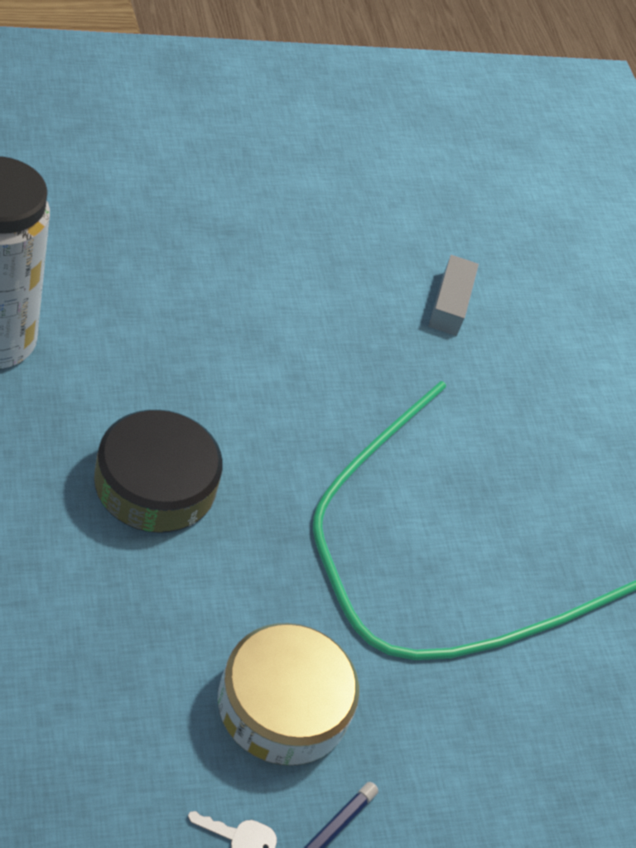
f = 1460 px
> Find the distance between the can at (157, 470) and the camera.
97.7 cm
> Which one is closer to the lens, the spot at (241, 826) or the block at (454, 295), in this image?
the spot at (241, 826)
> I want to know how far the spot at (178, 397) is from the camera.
106.5 cm
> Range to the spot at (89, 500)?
99.2 cm
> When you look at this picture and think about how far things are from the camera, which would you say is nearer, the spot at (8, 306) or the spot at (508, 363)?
the spot at (8, 306)
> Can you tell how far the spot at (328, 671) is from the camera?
90.9 cm
